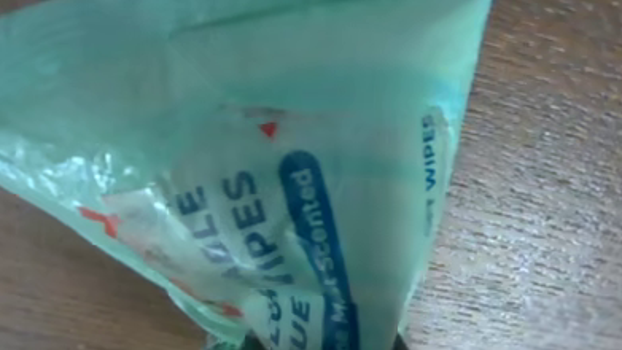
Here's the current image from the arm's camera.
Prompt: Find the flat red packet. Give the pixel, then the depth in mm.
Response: No flat red packet in view, so I can't say.

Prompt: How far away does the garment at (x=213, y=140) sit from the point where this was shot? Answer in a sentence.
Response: I don't see any garment in this image.

Prompt: What's the straight distance from the point at (x=374, y=128) over to the point at (x=342, y=2)? Tell me briefly.
Response: roughly 21 millimeters

Prompt: What's the 3D distance the point at (x=602, y=80) to the mint-green wipes packet at (x=210, y=161)? Answer in a sentence.
Response: It comes to 70 millimeters.

Prompt: Give me the depth of the point at (x=245, y=283). Tell me briefly.
Response: Roughly 86 millimeters.

